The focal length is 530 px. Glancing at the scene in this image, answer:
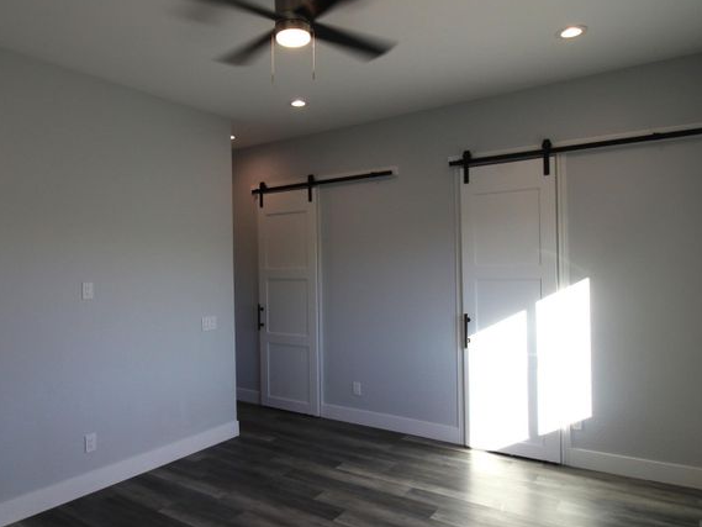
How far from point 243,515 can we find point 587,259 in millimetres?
2909

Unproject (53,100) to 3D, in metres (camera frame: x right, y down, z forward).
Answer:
(-1.92, -1.05, 3.34)

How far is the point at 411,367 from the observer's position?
15.6ft

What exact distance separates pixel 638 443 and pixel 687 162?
191 cm

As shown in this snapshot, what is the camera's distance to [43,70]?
329 cm

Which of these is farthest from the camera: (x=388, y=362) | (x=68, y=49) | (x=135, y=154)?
(x=388, y=362)

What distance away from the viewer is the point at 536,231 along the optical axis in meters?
4.15

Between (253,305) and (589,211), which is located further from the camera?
(253,305)

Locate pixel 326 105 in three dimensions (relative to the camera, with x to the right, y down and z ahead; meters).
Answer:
(-0.21, -1.29, 4.43)

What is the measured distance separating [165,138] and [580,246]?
3.20 meters

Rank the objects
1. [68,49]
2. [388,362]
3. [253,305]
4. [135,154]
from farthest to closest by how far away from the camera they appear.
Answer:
[253,305] → [388,362] → [135,154] → [68,49]

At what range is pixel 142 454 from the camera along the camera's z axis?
3804 millimetres

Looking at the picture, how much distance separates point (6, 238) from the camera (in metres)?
3.06

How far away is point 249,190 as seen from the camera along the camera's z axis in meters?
5.77

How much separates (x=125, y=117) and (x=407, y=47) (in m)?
2.04

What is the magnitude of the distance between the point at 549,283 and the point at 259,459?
8.43ft

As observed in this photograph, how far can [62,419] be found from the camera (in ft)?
10.9

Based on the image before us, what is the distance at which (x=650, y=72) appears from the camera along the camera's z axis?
379cm

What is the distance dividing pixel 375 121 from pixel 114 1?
8.91 ft

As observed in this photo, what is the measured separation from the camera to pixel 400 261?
4.79 metres

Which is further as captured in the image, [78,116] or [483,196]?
[483,196]

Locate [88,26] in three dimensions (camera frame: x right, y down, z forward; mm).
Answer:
(-1435, -1288, 2849)

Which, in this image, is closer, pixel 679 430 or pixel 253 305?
pixel 679 430
